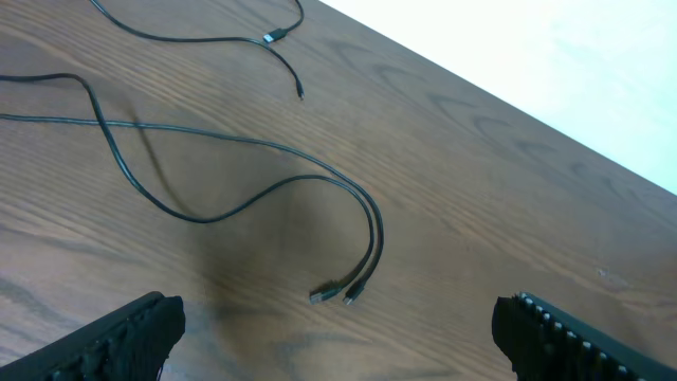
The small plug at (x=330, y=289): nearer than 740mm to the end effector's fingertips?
yes
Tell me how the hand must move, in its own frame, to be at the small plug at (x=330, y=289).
left 11mm, down 195mm, forward 224mm
